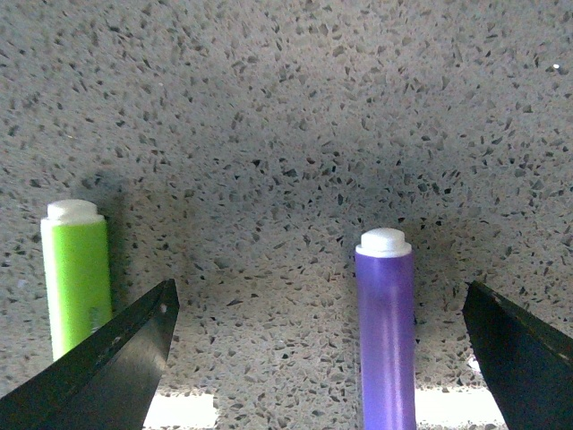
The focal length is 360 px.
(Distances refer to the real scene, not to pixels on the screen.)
The Euclidean distance from the spot at (64, 186) to the spot at (151, 352) measures 54 mm.
The estimated distance from the spot at (496, 102) to the spot at (271, 109) is 64 mm.
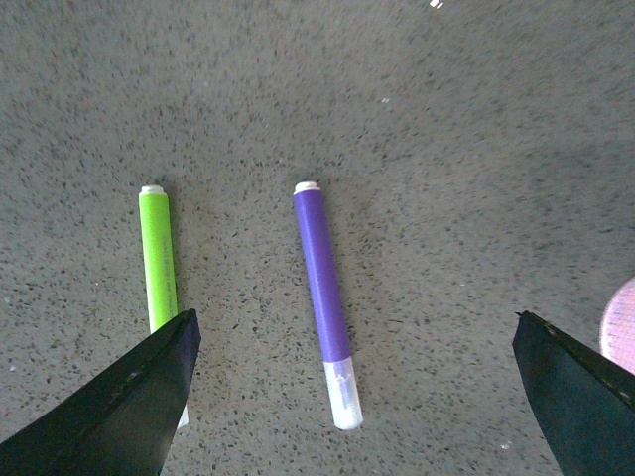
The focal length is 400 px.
The Euclidean distance from the spot at (126, 217) to the spot at (327, 380) measures 143 mm.
The estimated distance from the spot at (232, 318) to the spot at (302, 237) is 58 mm.
